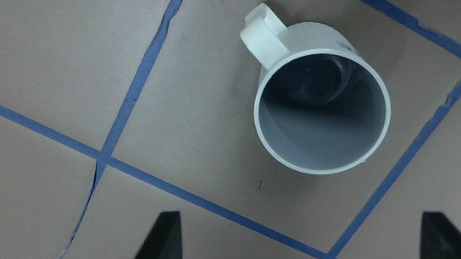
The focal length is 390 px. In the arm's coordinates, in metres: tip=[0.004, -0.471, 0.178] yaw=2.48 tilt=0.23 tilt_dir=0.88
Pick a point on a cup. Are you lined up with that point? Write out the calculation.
Cup: at (322, 108)
Going straight down, the gripper lands at: (283, 78)
Error right in the picture ≈ 0.033 m
Error up in the picture ≈ -0.026 m
Picture right, in the arm's axes = (cos(yaw), sin(yaw)) = (cos(2.48), sin(2.48)) = (-0.789, 0.614)
Picture up, in the arm's axes = (-sin(yaw), cos(yaw)) = (-0.614, -0.789)
Move = error right × picture right + error up × picture up = 0.033 × (-0.789, 0.614) + (-0.026) × (-0.614, -0.789) = (-0.010, 0.041) m
New position = tip + move = (0.004, -0.471) + (-0.010, 0.041) = (-0.006, -0.430) m
Length of the move = √((-0.010)² + 0.041²) = 0.042 m
Lined up (within 0.02 m)? 0.042 ≥ 0.02, so no
